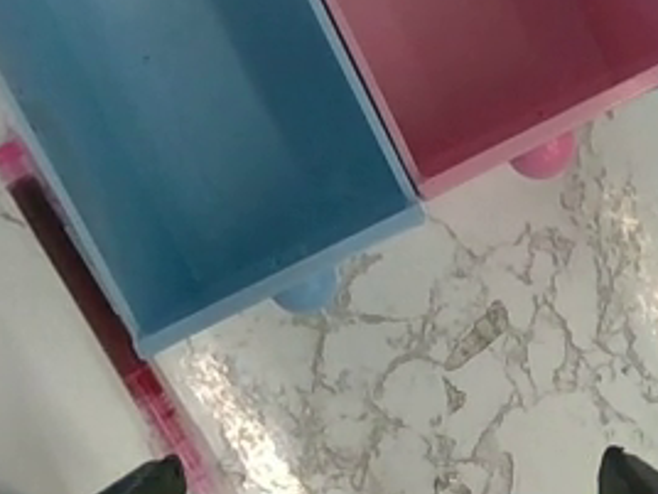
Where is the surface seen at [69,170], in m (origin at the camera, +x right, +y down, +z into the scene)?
(-0.061, -0.018, 0.238)

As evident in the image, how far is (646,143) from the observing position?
29.8 cm

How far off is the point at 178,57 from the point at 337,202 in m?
0.063

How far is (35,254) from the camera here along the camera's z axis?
0.300 meters

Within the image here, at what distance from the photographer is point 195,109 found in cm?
29.4

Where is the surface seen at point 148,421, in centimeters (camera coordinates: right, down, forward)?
(-5.6, 5.4, 29.9)

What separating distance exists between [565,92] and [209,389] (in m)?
0.142

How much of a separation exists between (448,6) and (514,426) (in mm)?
131

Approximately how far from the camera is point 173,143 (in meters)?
0.295

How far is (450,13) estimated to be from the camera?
0.292m

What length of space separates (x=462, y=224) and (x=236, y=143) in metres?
0.073

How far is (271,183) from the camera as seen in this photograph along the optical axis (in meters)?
0.295

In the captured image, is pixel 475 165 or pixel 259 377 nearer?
pixel 475 165

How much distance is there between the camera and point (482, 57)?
293 millimetres

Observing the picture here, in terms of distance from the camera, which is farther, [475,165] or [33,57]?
[33,57]

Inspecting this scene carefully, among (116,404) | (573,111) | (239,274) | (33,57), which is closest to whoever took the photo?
(573,111)

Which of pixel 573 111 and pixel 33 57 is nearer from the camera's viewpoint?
pixel 573 111

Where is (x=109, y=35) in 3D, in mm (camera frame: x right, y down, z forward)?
(-63, -61, 293)

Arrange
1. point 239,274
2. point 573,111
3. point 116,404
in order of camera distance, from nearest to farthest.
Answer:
point 573,111 → point 239,274 → point 116,404

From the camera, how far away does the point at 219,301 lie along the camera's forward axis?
0.225 metres

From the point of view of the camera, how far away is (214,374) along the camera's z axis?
30.3cm

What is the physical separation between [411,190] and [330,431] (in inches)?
4.28

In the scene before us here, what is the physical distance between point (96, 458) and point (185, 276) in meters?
0.068
